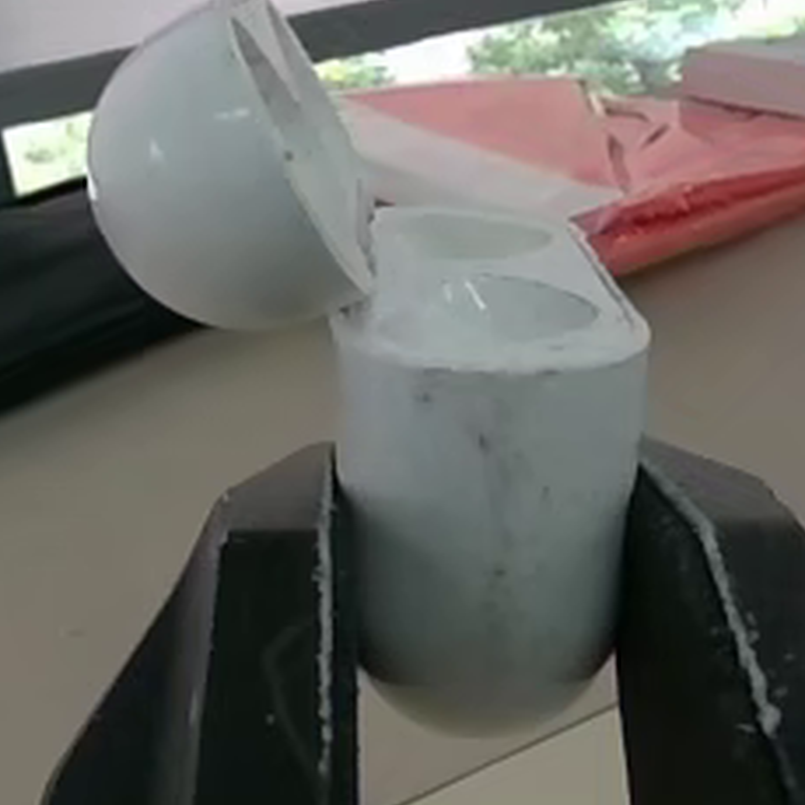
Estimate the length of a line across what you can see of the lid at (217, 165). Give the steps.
Actual size ≈ 1.9 cm
Opposite edges: (153, 37), (295, 321)
Size in the image = sqrt((295 - 153)^2 + (321 - 37)^2) = 318 px
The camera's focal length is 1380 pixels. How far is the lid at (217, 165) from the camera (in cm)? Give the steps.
Depth = focal length * actual size / size in the image = 1380 * 1.9 / 318 = 8.2 cm
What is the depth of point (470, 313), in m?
0.087
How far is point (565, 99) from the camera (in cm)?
54.1
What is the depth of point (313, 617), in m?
0.073
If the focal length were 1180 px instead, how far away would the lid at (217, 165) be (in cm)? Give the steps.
Depth = focal length * actual size / size in the image = 1180 * 1.9 / 318 = 7.1 cm
